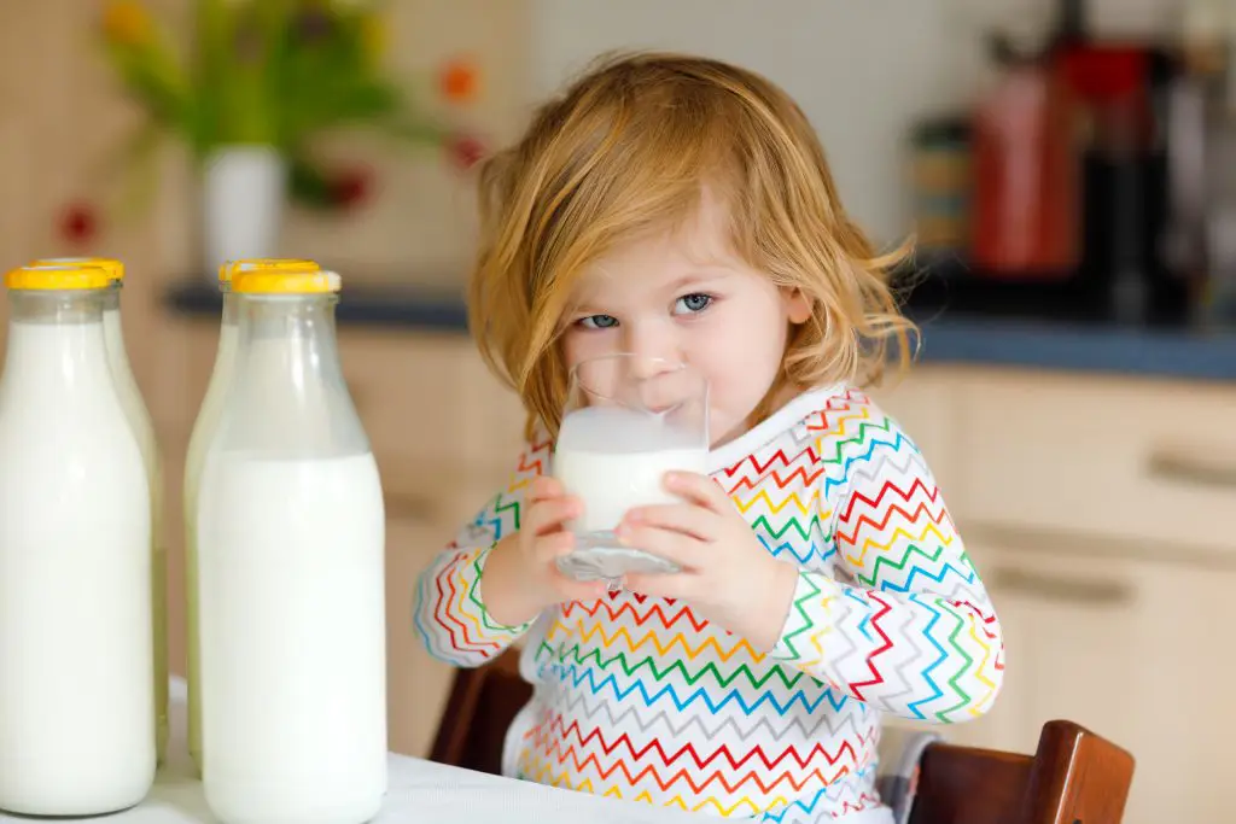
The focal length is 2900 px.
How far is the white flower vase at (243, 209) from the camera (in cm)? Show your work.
Edge pixels: (243, 145), (243, 259)
True size ≈ 15.4 cm
Size in pixels = 259 - 145 = 114 px
Distance = focal length * true size / size in pixels = 2900 * 15.4 / 114 = 391.8 cm
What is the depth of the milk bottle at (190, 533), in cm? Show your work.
Edge pixels: (310, 260), (193, 764)
True size ≈ 25.2 cm
Size in pixels = sqrt((310 - 193)^2 + (764 - 260)^2) = 517 px
Distance = focal length * true size / size in pixels = 2900 * 25.2 / 517 = 141.4 cm
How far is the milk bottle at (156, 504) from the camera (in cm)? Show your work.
Edge pixels: (39, 259), (163, 761)
True size ≈ 25.5 cm
Size in pixels = sqrt((163 - 39)^2 + (761 - 259)^2) = 517 px
Distance = focal length * true size / size in pixels = 2900 * 25.5 / 517 = 143.0 cm
